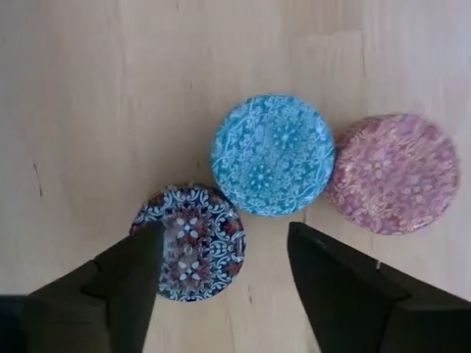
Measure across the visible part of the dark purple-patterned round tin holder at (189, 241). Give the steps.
Physical size ≈ 6.0 cm
Opposite edges: (167, 187), (217, 293)
Apparent size = √((217 − 167)² + (293 − 187)²) = 117 px
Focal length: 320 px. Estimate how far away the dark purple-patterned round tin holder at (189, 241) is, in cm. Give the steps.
Distance = focal length × physical size ÷ apparent size = 320 × 6.0 ÷ 117 = 16.4 cm
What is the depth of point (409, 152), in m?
0.15
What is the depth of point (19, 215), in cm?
20.1
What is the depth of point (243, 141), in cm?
15.5
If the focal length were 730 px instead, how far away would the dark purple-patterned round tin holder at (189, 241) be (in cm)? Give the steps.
Distance = focal length × physical size ÷ apparent size = 730 × 6.0 ÷ 117 = 37.4 cm
